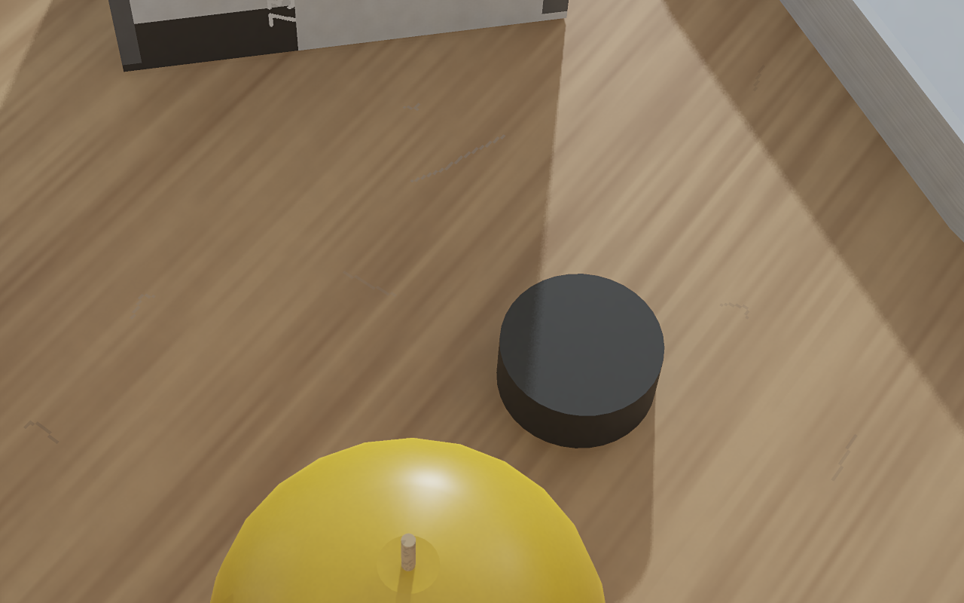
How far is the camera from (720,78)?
1.496 ft

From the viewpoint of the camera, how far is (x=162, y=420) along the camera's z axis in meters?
0.396

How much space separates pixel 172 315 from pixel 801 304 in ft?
0.496

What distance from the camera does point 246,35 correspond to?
44.6 cm

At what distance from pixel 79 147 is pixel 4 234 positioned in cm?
3.1

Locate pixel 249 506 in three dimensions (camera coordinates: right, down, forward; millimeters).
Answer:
(-52, 46, 385)

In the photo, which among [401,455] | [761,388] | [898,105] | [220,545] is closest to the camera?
[401,455]

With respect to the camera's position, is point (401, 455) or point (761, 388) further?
point (761, 388)

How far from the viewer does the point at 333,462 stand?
0.325m

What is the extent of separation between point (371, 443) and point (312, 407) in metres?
0.072

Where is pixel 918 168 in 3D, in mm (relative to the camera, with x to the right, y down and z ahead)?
(110, -34, 436)

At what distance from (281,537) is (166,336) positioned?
109mm

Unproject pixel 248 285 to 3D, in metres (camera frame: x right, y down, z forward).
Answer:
(-0.056, -0.004, 0.416)

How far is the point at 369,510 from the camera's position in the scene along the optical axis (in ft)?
1.016

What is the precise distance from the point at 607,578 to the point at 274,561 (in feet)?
0.317

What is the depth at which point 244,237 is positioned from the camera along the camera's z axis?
0.424 meters

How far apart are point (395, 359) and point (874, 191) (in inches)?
5.13

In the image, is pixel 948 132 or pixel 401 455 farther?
pixel 948 132

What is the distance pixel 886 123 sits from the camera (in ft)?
1.452

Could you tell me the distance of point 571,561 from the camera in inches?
12.51

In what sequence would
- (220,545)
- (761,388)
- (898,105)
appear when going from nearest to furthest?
(220,545) → (761,388) → (898,105)

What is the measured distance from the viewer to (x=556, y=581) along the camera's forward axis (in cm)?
31.1
